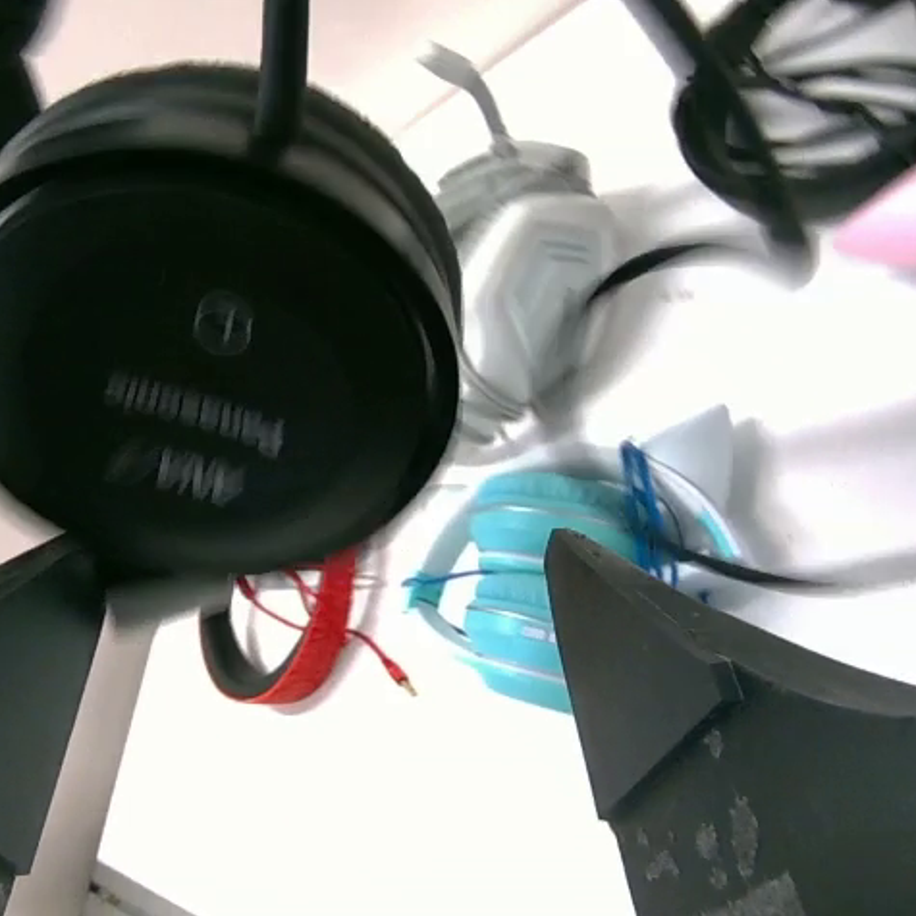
> What's the straight-line gap from fingertip to the earcup at (x=195, y=323)? Reply in plain English.
The earcup at (x=195, y=323) is located 6.2cm from the end effector's fingertips.
